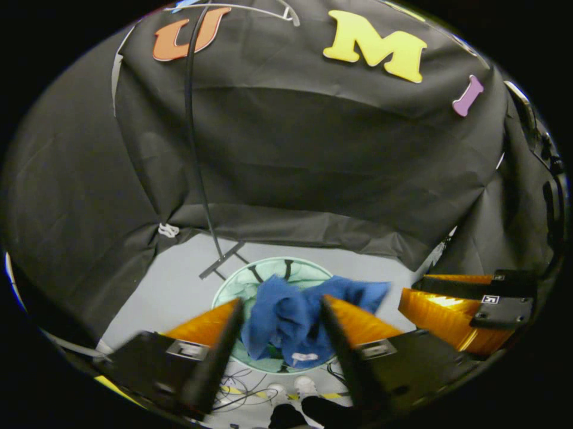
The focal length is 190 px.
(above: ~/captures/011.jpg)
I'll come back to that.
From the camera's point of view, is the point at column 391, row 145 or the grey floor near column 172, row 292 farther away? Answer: The grey floor near column 172, row 292
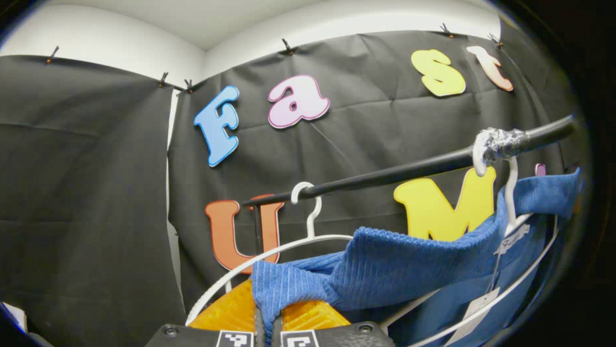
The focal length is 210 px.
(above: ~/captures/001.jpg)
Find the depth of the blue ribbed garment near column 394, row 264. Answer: Approx. 4.4 in
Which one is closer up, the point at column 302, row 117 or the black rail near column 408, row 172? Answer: The black rail near column 408, row 172
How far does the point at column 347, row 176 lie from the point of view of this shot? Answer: Approx. 22.2 in
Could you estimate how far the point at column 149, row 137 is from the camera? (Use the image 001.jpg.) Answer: Approx. 25.8 in
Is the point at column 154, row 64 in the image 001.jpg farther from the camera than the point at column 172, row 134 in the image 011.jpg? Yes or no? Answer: Yes
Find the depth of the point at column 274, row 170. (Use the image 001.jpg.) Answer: Approx. 24.7 in
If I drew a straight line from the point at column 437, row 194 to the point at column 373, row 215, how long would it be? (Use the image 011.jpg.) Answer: Approx. 13.2 in
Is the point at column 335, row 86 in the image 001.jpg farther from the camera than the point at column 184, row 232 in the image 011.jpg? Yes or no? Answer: No
